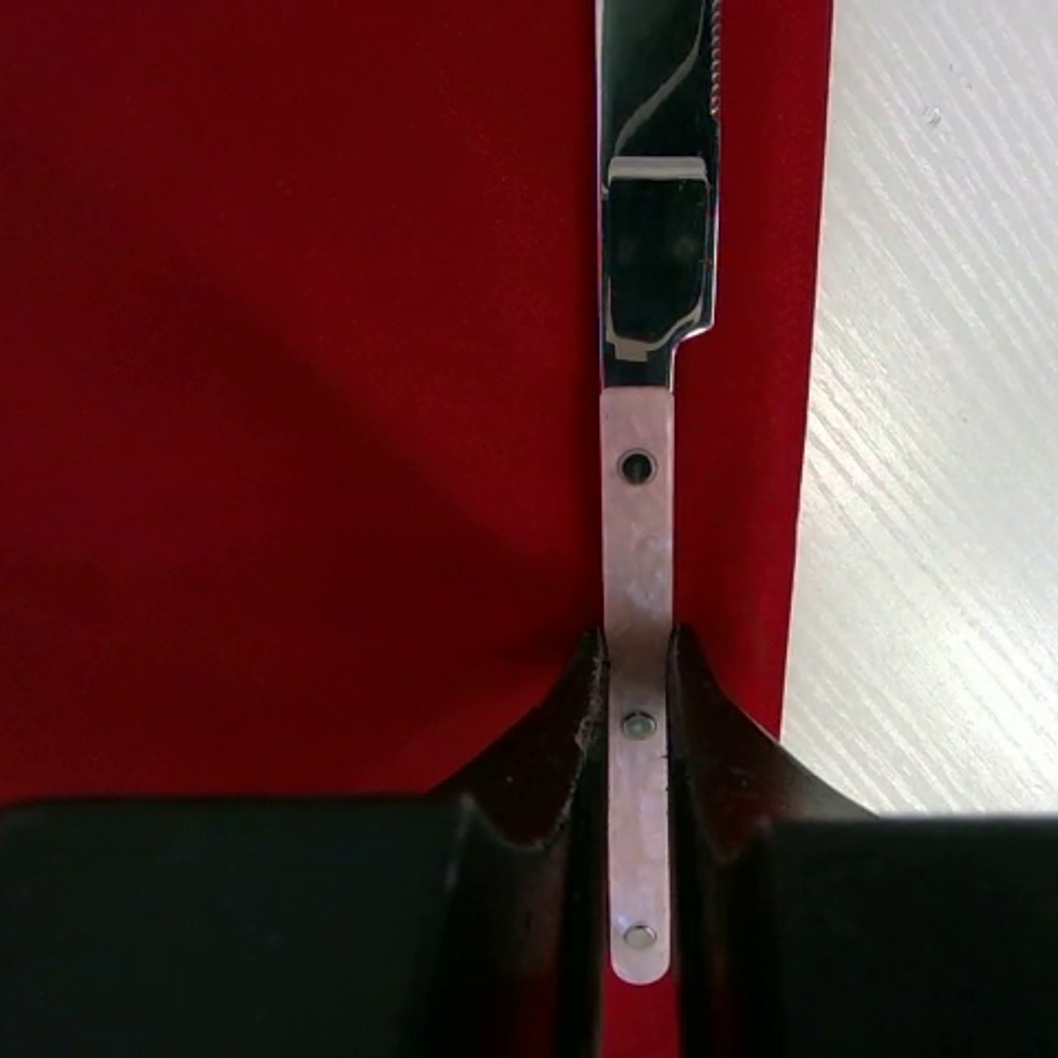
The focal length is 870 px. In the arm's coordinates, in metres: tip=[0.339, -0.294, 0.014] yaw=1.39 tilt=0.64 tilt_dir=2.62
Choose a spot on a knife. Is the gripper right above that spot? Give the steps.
Knife: pixel (660, 45)
Going straight down, the gripper lands at: (630, 632)
Offset right in the picture ≈ 0.003 m
Offset up in the picture ≈ 0.092 m
Picture right, in the arm's axes = (cos(yaw), sin(yaw)) = (cos(1.39), sin(1.39)) = (0.180, 0.984)
Picture up, in the arm's axes = (-sin(yaw), cos(yaw)) = (-0.984, 0.180)
Move = offset right * picture right + offset up * picture up = 0.003 * (0.180, 0.984) + 0.092 * (-0.984, 0.180) = (-0.090, 0.020) m
Target = tip + move = (0.339, -0.294) + (-0.090, 0.020) = (0.249, -0.274) m
Distance to move = sqrt((-0.090)^2 + 0.020^2) = 0.092 m
Lined up (within 0.02 m)? 0.092 >= 0.02, so no
